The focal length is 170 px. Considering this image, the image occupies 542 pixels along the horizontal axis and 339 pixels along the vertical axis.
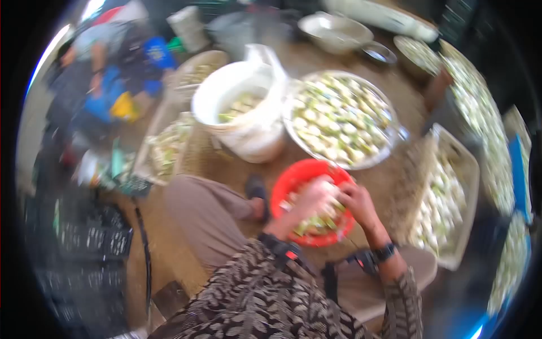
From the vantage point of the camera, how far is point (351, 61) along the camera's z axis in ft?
3.842

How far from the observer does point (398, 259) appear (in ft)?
0.913

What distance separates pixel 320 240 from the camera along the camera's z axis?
50.6cm

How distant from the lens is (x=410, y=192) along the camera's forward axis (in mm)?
605

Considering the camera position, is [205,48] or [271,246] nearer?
[271,246]

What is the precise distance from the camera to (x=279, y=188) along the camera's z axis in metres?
0.604

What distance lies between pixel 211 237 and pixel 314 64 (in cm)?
135.2

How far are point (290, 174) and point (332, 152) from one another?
0.202 meters

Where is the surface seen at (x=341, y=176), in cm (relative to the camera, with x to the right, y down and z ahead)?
(20.9, 0.4, 56.4)

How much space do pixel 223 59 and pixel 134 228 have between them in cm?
141.0

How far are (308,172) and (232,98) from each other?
0.424 m

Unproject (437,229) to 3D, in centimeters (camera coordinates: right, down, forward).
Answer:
(63.8, 21.8, 45.3)

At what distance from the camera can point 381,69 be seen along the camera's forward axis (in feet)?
3.641

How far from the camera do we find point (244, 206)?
597mm

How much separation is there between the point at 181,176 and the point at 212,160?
47.8 centimetres

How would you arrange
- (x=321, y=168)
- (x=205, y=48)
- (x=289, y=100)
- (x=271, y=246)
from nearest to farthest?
(x=271, y=246)
(x=321, y=168)
(x=289, y=100)
(x=205, y=48)

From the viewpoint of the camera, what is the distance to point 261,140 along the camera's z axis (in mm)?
655

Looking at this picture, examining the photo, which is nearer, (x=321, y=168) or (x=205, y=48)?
(x=321, y=168)

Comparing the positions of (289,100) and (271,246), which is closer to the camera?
(271,246)

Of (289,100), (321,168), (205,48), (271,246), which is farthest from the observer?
(205,48)

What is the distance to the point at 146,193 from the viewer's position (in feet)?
3.094

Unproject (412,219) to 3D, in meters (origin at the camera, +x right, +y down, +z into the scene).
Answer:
(0.452, 0.150, 0.446)

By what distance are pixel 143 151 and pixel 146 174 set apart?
13.3cm
